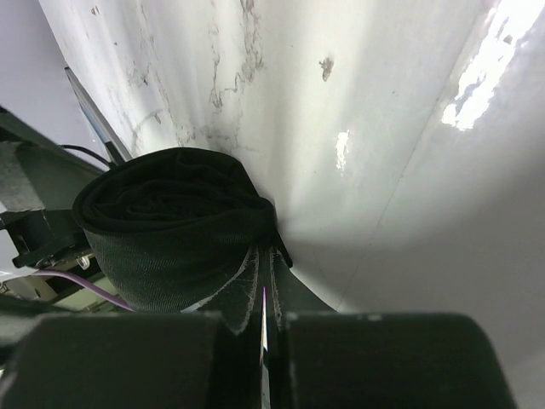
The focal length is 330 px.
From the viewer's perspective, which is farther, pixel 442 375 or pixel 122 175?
pixel 122 175

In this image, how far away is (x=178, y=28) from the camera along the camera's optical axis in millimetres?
132

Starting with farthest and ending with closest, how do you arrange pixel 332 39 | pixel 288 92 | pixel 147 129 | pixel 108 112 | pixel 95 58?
pixel 108 112, pixel 95 58, pixel 147 129, pixel 288 92, pixel 332 39

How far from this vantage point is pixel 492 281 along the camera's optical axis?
65 millimetres

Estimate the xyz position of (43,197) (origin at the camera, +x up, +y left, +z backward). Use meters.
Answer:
(0.005, 0.136, -0.198)

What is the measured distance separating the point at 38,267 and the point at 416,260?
426 millimetres

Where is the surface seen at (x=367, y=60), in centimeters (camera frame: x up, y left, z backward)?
(2.9, -1.9, -6.6)

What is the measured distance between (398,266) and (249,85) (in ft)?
0.235

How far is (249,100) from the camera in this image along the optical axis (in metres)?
0.112

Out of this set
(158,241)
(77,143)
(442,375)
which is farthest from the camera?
(77,143)

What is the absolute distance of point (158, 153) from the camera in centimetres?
15.5

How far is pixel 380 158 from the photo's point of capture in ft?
0.248

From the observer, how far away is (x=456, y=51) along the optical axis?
0.052 metres

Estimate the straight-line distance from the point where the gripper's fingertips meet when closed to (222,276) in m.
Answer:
0.022

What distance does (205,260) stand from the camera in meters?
0.135

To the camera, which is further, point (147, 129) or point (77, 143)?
point (77, 143)

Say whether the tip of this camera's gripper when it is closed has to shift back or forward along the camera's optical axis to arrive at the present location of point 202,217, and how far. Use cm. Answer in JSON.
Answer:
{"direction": "back", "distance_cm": 1.9}

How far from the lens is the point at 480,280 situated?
0.223 ft

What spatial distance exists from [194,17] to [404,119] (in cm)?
8.9

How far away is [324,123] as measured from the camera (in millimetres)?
86

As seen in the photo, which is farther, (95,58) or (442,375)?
(95,58)

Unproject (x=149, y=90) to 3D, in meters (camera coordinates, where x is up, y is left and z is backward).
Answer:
(0.072, 0.076, -0.207)

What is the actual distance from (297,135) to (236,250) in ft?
0.199

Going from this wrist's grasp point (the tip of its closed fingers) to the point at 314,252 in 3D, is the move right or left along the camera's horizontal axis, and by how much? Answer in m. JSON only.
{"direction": "right", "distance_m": 0.018}

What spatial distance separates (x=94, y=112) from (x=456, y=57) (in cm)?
55.8

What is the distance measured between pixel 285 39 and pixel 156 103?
0.146 meters

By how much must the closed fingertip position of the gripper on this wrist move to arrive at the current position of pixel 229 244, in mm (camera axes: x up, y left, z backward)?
(5, 15, 14)
